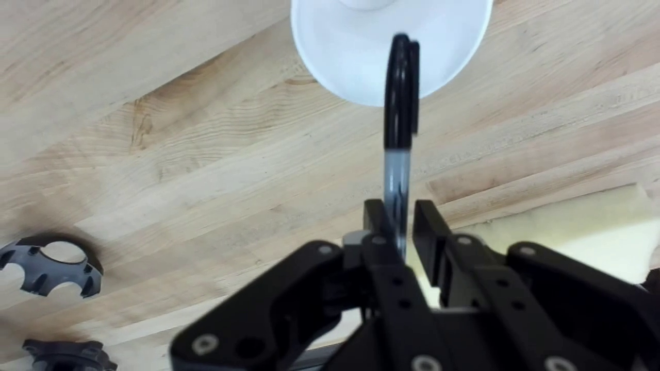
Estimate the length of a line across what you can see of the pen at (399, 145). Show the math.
Actual size ~ 1.1 cm
Opposite edges: (383, 145), (411, 146)
Apparent size = sqrt((411 - 383)**2 + (146 - 145)**2) = 28 px
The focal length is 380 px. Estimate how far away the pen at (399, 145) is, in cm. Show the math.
Depth = focal length * actual size / apparent size = 380 * 1.1 / 28 = 14.9 cm
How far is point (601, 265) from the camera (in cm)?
41.6
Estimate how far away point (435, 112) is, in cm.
33.3
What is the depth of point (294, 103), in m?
0.322
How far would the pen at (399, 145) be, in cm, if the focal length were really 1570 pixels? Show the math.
Depth = focal length * actual size / apparent size = 1570 * 1.1 / 28 = 61.7 cm
